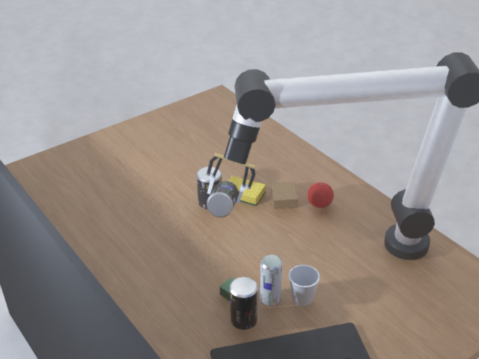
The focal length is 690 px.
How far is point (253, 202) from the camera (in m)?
2.037
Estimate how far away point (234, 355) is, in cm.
159.0
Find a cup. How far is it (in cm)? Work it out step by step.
Pixel: (305, 280)
Endpoints: (304, 265), (304, 305)
Size in the image = 305 − 265 = 40 px
Real size ≈ 10.0 cm
Distance from the camera = focal length × real size ÷ size in the image = 690 × 10.0 ÷ 40 = 172.5 cm
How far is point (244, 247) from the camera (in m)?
1.899
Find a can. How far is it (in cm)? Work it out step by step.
Pixel: (243, 303)
Endpoints: (243, 277), (243, 329)
Size in the image = 329 − 277 = 52 px
Real size ≈ 13.0 cm
Distance from the camera = focal length × real size ÷ size in the image = 690 × 13.0 ÷ 52 = 172.5 cm
